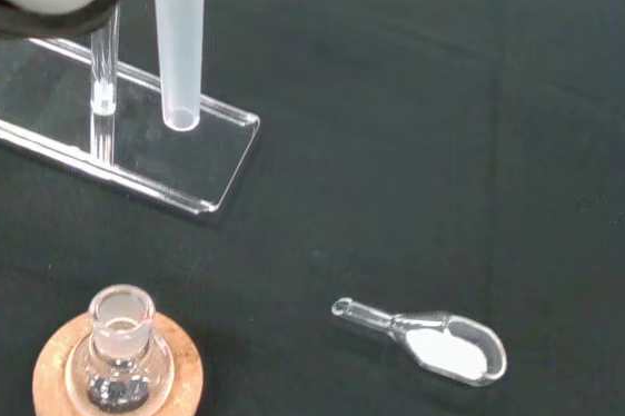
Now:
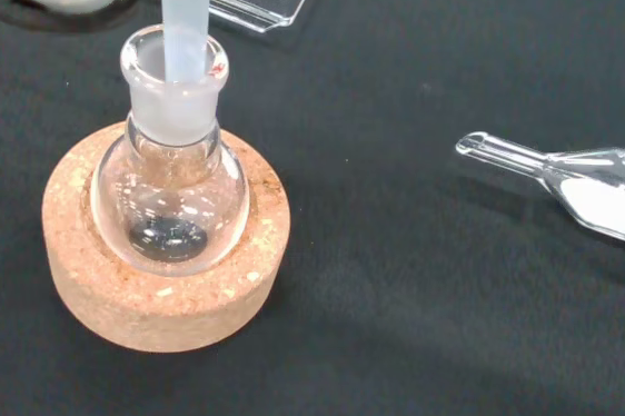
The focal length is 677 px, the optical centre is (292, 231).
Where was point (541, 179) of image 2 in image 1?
[390, 333]
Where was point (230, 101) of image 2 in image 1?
[169, 272]
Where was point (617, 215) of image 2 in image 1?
[446, 357]
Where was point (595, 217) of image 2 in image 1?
[429, 359]
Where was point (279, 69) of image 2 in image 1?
[207, 244]
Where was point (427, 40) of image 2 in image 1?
[321, 213]
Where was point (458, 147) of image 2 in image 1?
[333, 308]
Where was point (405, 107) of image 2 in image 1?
[300, 271]
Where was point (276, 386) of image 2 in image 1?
out of view
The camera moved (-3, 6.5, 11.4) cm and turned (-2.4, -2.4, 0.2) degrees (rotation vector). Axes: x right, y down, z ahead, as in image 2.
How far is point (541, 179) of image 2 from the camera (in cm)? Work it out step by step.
Match in image 1: (390, 333)
Lens distortion: small
With the camera's turn undone = (390, 333) rotated by (2.4, 2.4, -0.2) degrees = (419, 304)
Disparity in y = 304 - 179 = 125 px
Pixels from centre = 304 - 231 = 73 px
Depth = (focal length * move down - pixels from centre * move ahead) / disparity = (677 * 6.5 - 73 * 11.4) / 125 = (4400.5 - 832.2) / 125 = 3568.3 / 125 = 28.5 cm
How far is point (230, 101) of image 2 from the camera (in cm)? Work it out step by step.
Match in image 1: (169, 272)
Lens distortion: small
With the camera's turn undone = (169, 272) rotated by (2.4, 2.4, -0.2) degrees = (198, 244)
Disparity in y = 244 - 101 = 143 px
Pixels from centre = 244 - 231 = 13 px
Depth = (focal length * move down - pixels from centre * move ahead) / disparity = (677 * 6.5 - 13 * 11.4) / 143 = (4400.5 - 148.2) / 143 = 4252.3 / 143 = 29.7 cm
